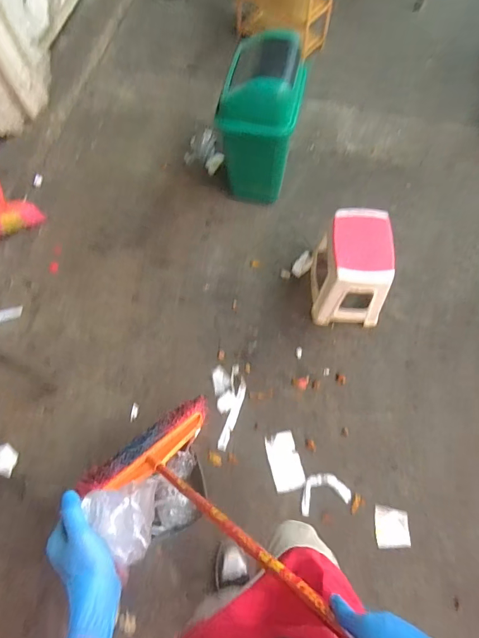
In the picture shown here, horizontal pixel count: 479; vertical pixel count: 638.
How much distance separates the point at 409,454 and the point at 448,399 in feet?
0.84

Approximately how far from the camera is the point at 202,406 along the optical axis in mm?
1189

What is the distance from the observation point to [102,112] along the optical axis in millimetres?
2017

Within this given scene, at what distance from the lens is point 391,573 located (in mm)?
1240

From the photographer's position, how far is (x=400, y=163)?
1.89 metres

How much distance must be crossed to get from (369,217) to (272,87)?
54.3 centimetres

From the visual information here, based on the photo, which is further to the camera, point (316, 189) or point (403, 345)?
point (316, 189)

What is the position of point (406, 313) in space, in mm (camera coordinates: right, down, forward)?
(668, -23, 1604)

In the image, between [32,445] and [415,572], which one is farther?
[32,445]

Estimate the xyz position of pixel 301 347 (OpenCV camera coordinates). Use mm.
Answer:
(245, 111, 1584)

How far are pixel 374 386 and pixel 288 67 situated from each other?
117.4cm

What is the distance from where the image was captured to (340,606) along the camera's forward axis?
0.48 metres

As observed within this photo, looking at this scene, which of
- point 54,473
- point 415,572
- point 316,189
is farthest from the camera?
point 316,189

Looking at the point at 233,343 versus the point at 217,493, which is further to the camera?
the point at 233,343

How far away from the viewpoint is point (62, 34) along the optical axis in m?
2.07

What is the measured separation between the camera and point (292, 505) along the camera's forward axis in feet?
4.44

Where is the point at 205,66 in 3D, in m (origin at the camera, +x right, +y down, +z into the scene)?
(-0.187, -1.380, 2.190)

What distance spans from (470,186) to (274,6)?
143.8cm

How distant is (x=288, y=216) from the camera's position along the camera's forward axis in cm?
178.4

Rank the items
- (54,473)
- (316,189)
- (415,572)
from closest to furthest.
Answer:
1. (415,572)
2. (54,473)
3. (316,189)

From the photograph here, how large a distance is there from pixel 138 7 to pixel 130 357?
2.04 meters

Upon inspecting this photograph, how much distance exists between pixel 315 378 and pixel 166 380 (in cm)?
56.4

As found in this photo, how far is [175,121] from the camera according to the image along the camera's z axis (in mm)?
2043
